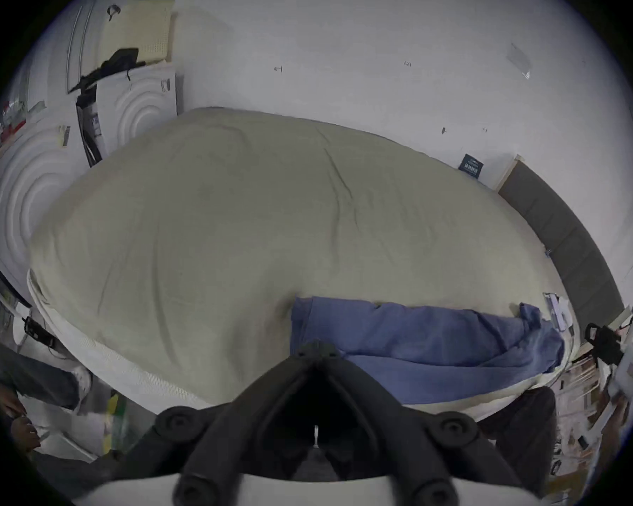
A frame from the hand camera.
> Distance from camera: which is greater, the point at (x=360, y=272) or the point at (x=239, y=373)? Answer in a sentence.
Of the point at (x=360, y=272) and the point at (x=239, y=373), the more distant from the viewpoint is the point at (x=360, y=272).
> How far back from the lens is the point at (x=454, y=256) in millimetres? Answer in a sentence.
The distance from the camera to the point at (x=454, y=256) comes out to 359 mm.
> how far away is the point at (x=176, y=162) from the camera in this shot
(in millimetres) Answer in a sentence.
From the viewpoint of this photo, the point at (x=176, y=162) is 399 mm away.
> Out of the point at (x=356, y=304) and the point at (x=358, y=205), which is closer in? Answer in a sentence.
From the camera's viewpoint, the closer of the point at (x=356, y=304) and the point at (x=358, y=205) is the point at (x=356, y=304).
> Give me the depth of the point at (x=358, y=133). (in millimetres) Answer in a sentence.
The z-distance from the camera to the point at (x=358, y=133) is 847 mm.
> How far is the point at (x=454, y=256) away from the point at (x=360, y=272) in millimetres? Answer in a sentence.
The point at (x=454, y=256) and the point at (x=360, y=272) are 243 mm apart.
